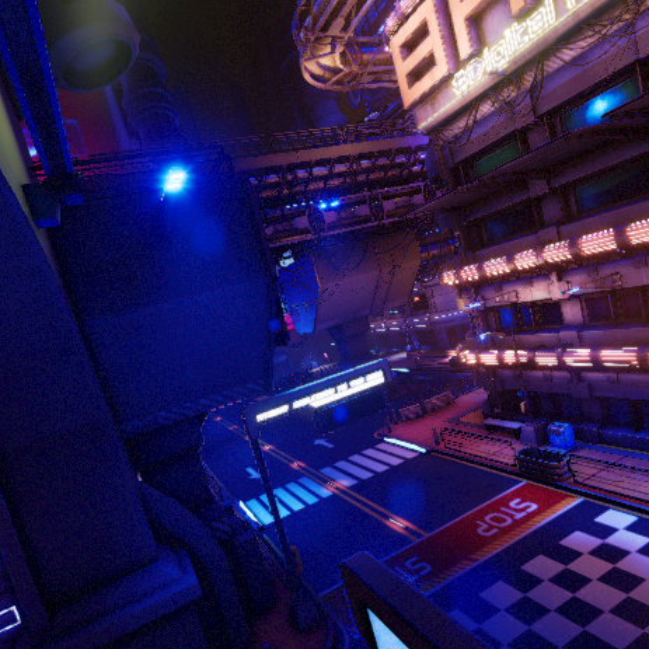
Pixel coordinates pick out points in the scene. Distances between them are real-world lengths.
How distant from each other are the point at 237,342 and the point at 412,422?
2077cm

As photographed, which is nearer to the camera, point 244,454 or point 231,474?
point 231,474

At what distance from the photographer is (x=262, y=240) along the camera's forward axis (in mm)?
12208

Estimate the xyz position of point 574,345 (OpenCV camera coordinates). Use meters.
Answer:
(11.22, 1.08, 20.91)

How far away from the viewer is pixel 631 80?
17632 mm

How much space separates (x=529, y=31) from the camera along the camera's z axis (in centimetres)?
1852

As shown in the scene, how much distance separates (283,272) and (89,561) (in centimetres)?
3200

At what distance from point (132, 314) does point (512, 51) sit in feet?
59.9

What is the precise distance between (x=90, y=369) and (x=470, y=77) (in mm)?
20219

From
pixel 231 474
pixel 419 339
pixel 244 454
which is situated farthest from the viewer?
pixel 419 339

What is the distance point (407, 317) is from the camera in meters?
60.3

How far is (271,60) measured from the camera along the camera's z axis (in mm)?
73040

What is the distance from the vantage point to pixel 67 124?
215 feet

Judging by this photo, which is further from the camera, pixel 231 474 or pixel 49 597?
pixel 231 474

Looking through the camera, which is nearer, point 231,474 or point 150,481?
point 150,481

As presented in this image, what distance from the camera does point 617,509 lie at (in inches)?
631

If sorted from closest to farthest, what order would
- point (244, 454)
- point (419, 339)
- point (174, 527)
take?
point (174, 527) < point (244, 454) < point (419, 339)

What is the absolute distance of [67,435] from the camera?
33.1 ft

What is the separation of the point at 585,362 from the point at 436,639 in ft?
65.2

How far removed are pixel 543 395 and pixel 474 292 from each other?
21.5 ft

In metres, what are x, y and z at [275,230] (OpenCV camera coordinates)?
(-3.36, -6.06, 30.27)

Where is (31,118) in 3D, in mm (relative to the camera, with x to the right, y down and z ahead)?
(-3409, -2357, 5258)

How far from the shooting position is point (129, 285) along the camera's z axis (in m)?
10.7
